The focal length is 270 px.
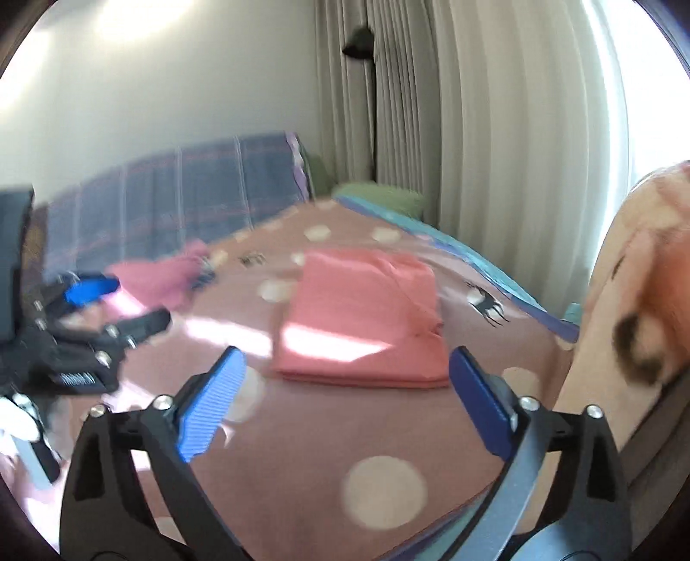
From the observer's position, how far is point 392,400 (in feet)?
0.79

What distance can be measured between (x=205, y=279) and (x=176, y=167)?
0.93 metres

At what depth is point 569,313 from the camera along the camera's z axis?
1.178 ft

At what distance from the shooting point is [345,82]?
1.12 metres

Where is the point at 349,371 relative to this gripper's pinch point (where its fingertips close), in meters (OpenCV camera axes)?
(0.002, 0.060, 0.123)

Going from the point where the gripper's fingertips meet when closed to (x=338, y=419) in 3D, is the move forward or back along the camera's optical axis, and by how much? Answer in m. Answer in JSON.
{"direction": "forward", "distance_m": 0.090}

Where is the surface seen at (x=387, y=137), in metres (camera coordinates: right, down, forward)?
(0.184, -0.596, 1.039)

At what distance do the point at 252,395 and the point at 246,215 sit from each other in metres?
1.02

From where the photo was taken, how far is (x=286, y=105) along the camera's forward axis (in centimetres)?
131.8

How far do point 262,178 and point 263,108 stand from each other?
1.643ft

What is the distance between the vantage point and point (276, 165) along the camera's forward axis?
3.961 ft

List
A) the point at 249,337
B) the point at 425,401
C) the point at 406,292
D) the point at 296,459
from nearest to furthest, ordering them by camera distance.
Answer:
the point at 296,459
the point at 425,401
the point at 249,337
the point at 406,292

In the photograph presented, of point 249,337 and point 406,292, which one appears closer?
point 249,337

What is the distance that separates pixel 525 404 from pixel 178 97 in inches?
64.59

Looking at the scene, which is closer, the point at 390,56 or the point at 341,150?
the point at 390,56

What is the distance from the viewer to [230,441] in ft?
0.61

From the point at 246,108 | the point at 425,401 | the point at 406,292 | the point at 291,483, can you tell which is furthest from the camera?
the point at 246,108

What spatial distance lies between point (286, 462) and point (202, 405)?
0.517 ft

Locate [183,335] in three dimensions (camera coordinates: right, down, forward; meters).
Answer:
(-0.219, 0.083, 0.303)

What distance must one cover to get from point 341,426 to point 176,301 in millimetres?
332

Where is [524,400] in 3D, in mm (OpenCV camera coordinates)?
(58, 41, 64)

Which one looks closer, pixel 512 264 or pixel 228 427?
pixel 228 427

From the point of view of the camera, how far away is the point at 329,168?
4.978 ft

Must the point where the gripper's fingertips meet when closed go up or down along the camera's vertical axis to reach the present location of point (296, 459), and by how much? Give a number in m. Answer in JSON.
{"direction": "down", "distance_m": 0.121}

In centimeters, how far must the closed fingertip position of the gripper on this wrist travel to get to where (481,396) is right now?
7.0

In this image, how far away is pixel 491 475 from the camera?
15.6 centimetres

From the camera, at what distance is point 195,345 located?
287mm
